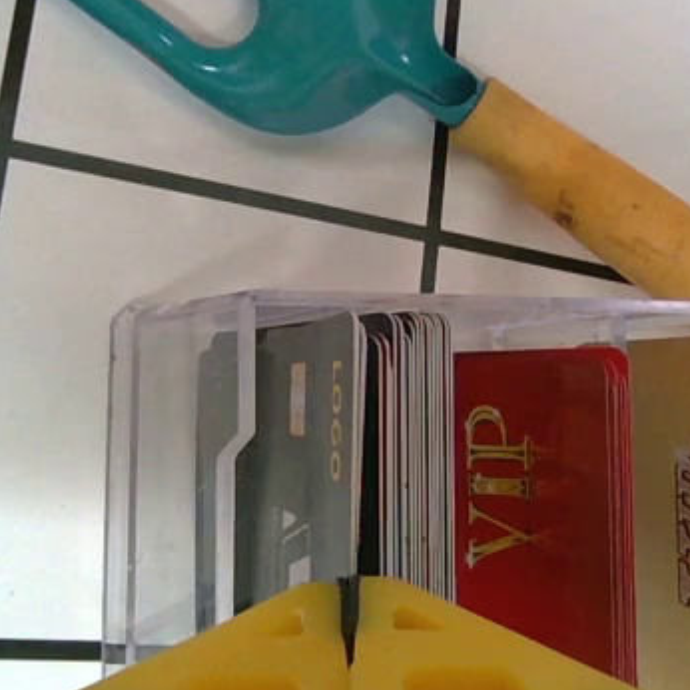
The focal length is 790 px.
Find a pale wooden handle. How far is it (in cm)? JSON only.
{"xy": [677, 254], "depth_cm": 19.2}
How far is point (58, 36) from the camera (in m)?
0.167
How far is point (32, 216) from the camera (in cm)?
16.2
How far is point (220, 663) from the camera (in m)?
0.072
